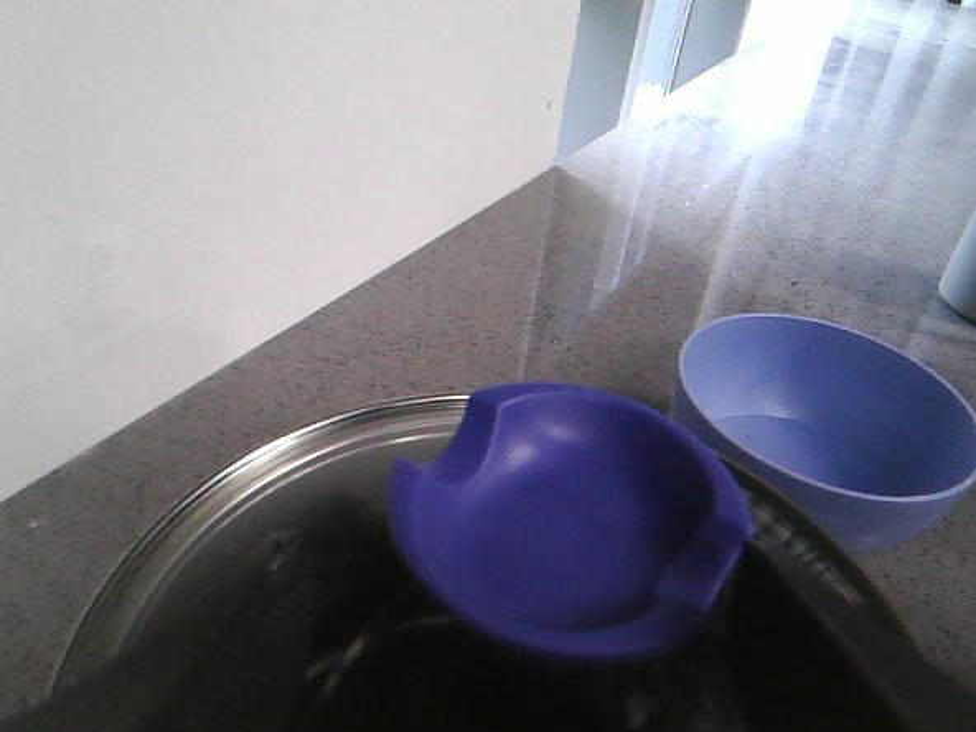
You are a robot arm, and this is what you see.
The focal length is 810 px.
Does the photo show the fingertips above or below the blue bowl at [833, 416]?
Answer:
The fingertips appear below the blue bowl at [833, 416] in the photo.
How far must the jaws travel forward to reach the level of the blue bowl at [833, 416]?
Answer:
Looks like 12.6 in.
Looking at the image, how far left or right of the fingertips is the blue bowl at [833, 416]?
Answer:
6.9 in to the right to line up with the blue bowl at [833, 416].
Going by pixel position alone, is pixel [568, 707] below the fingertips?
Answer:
Yes.
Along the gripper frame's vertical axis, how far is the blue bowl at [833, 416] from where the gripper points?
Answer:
The gripper's vertical error to the blue bowl at [833, 416], expressed in its own frame, is 4.6 in down.
